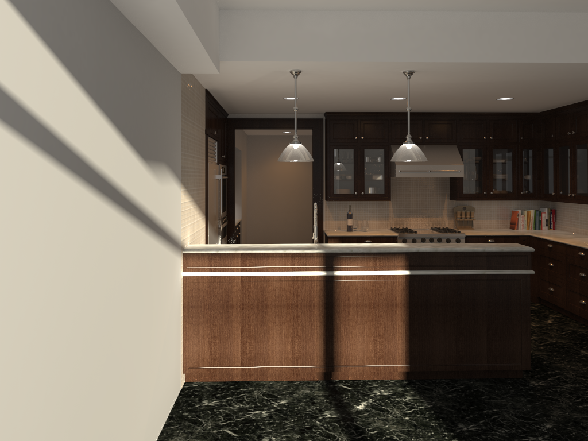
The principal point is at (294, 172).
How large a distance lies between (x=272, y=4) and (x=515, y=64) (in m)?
2.03

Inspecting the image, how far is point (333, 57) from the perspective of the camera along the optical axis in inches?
159

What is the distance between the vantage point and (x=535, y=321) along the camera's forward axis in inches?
230

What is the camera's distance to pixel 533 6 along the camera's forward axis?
394cm

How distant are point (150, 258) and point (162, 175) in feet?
1.93

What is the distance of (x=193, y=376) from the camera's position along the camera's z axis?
414 centimetres

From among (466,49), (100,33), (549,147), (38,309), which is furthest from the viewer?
(549,147)

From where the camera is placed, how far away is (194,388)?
4.01 meters

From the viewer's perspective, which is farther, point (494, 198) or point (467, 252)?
point (494, 198)

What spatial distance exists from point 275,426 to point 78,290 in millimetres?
2002

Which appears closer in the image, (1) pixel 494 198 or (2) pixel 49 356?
(2) pixel 49 356

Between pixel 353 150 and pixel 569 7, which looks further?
pixel 353 150

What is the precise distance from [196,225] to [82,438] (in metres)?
2.76

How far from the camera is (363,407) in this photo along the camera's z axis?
3.68 m

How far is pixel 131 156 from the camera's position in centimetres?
269

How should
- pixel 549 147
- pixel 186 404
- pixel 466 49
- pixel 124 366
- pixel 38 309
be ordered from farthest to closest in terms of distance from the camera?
pixel 549 147, pixel 466 49, pixel 186 404, pixel 124 366, pixel 38 309

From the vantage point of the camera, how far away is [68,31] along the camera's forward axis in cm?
190

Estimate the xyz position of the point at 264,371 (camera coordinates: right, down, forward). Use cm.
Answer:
(-24, 160, 408)

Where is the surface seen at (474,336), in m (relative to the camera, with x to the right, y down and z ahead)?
(1.47, 1.33, 4.13)

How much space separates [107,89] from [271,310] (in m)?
2.41

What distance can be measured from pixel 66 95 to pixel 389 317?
3.13 metres

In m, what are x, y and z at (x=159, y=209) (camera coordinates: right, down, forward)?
(-0.88, 0.24, 3.30)

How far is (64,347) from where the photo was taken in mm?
1858
